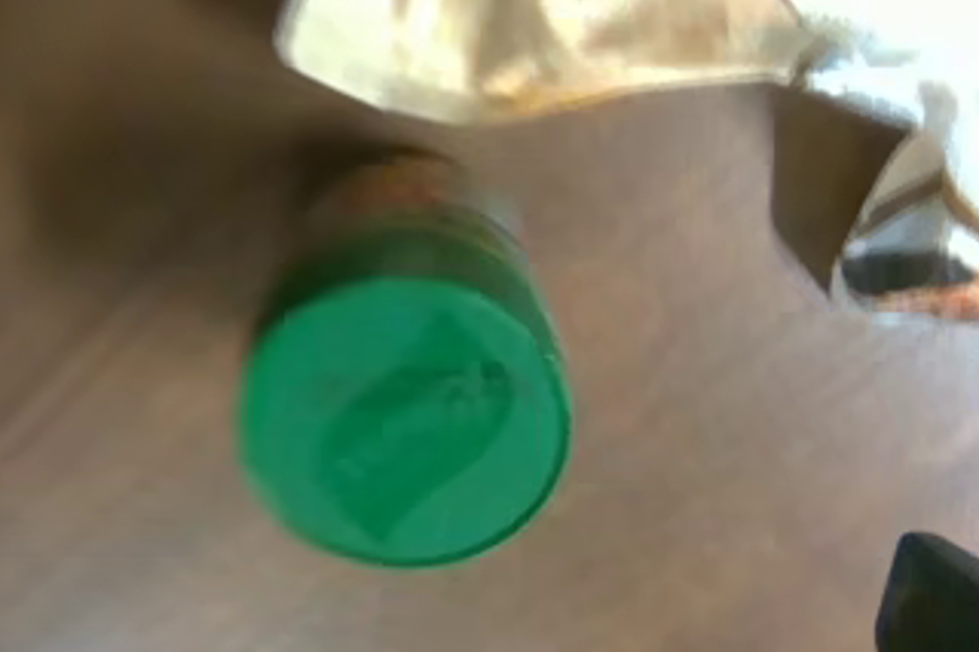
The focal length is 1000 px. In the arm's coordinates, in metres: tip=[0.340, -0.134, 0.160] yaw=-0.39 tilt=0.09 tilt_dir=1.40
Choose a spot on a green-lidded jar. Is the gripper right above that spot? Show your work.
Green-lidded jar: pixel (405, 408)
Where the gripper would land: (387, 211)
Error right in the image ≈ 0.005 m
Error up in the image ≈ -0.033 m
Image right, in the arm's axes = (cos(yaw), sin(yaw)) = (cos(-0.39), sin(-0.39)) = (0.925, -0.380)
Image up, in the arm's axes = (-sin(yaw), cos(yaw)) = (0.380, 0.925)
Move = error right × image right + error up × image up = 0.005 × (0.925, -0.380) + (-0.033) × (0.380, 0.925) = (-0.008, -0.032) m
Goal = tip + move = (0.340, -0.134) + (-0.008, -0.032) = (0.332, -0.166) m
Distance to move = √((-0.008)² + (-0.032)²) = 0.033 m
Lined up (within 0.02 m)? 0.033 ≥ 0.02, so no
